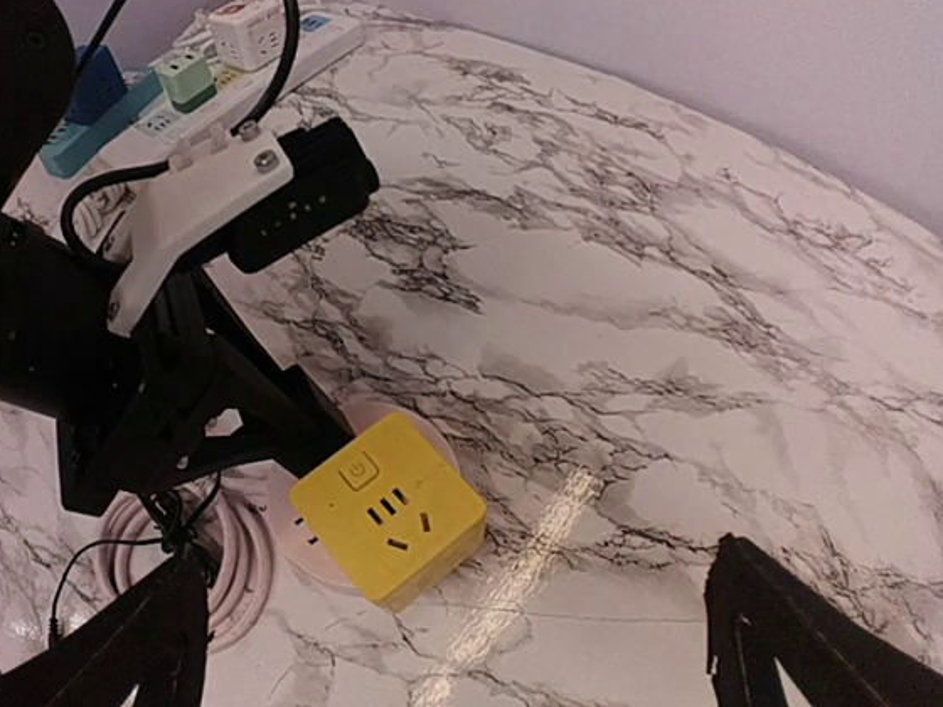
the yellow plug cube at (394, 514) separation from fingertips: 12.4 cm
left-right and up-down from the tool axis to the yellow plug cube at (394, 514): left: 2.0 cm / down: 7.9 cm
